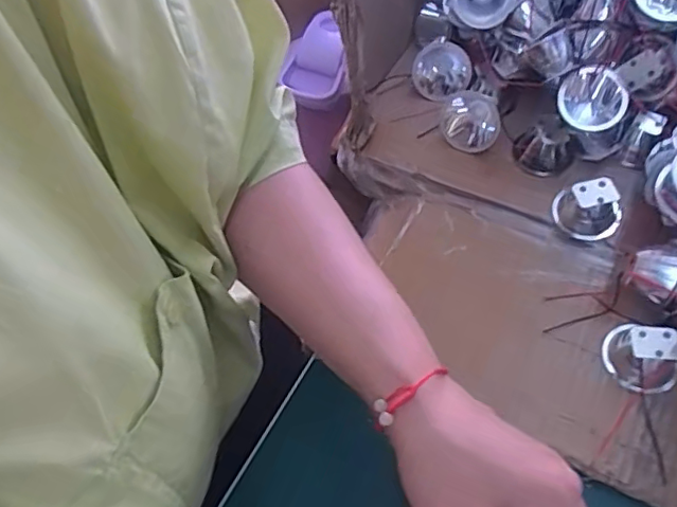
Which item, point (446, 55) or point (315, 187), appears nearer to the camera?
point (315, 187)

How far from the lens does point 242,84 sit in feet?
0.94

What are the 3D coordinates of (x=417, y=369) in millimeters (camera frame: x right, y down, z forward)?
(36, 52, 263)

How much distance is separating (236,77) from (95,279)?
11.3cm

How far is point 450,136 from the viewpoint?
1.421 ft

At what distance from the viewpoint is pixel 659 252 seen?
1.118 feet

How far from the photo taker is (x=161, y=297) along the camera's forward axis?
0.870ft

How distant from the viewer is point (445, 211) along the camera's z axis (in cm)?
42.2

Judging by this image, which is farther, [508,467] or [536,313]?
[536,313]

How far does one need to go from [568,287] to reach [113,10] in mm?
295

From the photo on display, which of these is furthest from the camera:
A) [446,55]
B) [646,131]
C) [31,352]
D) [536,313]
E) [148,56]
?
[446,55]

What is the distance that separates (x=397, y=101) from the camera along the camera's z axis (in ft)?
1.54

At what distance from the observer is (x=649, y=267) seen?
34.4cm

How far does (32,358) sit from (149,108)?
0.340 ft

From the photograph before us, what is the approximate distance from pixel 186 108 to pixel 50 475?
0.486 feet

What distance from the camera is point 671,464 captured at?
307 millimetres

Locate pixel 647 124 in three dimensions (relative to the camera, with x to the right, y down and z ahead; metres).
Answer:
(0.216, -0.090, 0.406)

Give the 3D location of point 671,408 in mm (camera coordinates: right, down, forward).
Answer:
(189, 88, 323)

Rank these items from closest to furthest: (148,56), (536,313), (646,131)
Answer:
(148,56)
(536,313)
(646,131)

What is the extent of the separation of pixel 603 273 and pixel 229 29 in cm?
27.0

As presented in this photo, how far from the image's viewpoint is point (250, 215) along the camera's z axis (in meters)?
0.32

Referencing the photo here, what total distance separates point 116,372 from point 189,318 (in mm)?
59

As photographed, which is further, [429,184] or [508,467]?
[429,184]
